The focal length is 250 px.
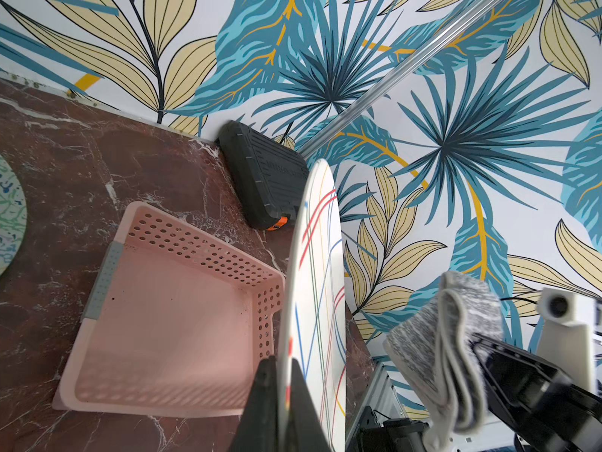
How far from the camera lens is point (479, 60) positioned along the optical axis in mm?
726

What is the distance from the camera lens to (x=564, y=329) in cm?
27.8

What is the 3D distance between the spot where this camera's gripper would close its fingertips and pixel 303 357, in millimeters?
18

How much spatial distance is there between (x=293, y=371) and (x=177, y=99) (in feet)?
1.933

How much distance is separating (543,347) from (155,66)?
2.187 feet

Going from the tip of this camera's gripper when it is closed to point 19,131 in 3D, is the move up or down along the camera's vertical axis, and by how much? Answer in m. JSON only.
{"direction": "up", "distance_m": 0.167}

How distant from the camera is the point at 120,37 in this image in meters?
0.371

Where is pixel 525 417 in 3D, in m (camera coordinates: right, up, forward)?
(0.199, -0.160, 0.247)

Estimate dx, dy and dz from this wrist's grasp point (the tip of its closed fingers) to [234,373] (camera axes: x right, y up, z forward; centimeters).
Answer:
(-9.9, -17.2, 30.6)

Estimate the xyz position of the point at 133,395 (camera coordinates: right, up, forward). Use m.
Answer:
(-0.196, -0.185, 0.278)

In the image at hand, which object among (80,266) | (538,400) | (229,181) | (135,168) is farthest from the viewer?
(229,181)

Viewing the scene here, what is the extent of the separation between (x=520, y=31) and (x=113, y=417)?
42.45 inches

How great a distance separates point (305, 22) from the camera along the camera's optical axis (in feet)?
1.727

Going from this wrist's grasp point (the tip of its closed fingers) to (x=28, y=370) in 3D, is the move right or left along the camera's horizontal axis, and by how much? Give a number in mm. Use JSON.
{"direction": "left", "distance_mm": 255}

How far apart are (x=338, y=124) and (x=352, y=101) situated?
0.263 ft

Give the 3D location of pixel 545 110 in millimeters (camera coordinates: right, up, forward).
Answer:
(584, 260, 668)

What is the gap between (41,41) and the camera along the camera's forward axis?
0.323 meters

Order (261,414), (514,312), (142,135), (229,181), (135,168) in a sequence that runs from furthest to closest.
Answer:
(514,312), (229,181), (142,135), (135,168), (261,414)

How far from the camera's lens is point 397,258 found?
2.747 feet

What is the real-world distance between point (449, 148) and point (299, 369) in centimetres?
83.7

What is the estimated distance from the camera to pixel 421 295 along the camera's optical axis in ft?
2.646

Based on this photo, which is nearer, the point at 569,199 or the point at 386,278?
the point at 569,199

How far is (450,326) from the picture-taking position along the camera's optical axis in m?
0.274

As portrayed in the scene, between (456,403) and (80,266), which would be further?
(80,266)

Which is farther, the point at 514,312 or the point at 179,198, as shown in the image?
the point at 514,312

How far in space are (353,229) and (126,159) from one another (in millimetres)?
698

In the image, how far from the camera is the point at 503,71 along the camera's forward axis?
27.69 inches
